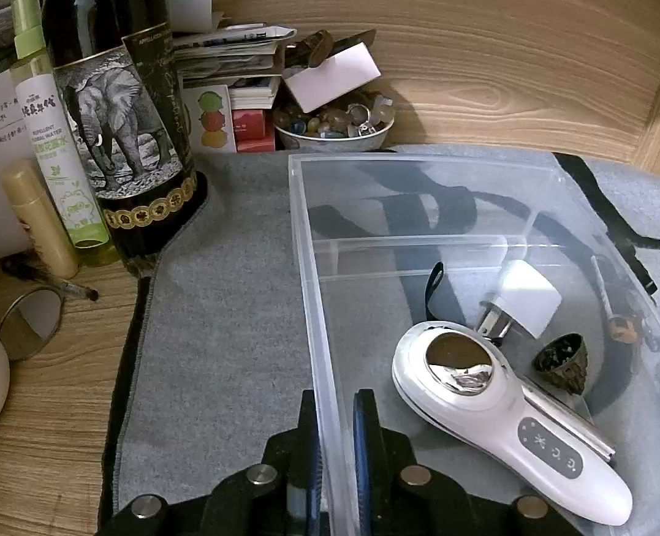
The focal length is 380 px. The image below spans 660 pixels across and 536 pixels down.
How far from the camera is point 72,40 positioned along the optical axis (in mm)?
127

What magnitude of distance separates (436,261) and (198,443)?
0.578ft

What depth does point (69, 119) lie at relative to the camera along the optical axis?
0.510 feet

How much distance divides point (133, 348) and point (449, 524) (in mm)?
200

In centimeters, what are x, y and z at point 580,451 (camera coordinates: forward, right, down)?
(13.1, 11.7, 8.2)

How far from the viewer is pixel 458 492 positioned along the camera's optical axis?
6.5cm

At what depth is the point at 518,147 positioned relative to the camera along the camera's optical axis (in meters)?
0.416

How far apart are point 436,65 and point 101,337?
0.386 metres

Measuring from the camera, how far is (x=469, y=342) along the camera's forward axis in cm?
15.2

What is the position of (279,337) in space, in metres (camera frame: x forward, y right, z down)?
(0.200, -0.027, 0.037)

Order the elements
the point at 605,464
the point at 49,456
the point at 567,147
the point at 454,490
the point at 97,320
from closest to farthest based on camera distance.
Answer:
the point at 454,490
the point at 605,464
the point at 49,456
the point at 97,320
the point at 567,147

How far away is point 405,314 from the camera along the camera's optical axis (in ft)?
0.687

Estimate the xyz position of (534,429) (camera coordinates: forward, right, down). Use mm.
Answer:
(137, 91, 69)

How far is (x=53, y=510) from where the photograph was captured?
0.130 metres

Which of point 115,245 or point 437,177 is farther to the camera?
point 115,245

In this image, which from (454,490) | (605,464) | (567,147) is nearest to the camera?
(454,490)

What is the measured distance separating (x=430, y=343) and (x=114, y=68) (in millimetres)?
196

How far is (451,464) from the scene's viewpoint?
150 millimetres

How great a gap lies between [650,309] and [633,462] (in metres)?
0.094

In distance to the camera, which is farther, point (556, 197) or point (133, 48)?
point (556, 197)

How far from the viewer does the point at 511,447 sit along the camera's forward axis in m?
0.133

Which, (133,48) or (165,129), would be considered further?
(165,129)

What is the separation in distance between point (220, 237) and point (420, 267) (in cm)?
13.2
